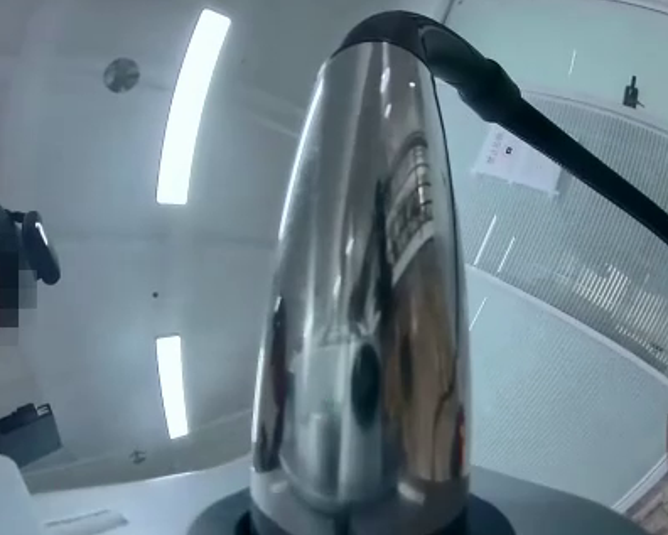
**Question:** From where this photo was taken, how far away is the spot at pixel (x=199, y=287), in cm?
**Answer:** 258.5

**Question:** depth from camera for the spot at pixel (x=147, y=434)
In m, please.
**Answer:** 2.623

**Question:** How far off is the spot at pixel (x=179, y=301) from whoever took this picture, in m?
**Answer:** 2.510

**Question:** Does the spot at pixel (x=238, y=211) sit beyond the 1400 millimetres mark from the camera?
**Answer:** yes

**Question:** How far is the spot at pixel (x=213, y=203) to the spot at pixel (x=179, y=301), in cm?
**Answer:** 105.5

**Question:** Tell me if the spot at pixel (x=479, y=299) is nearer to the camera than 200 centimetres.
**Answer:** yes

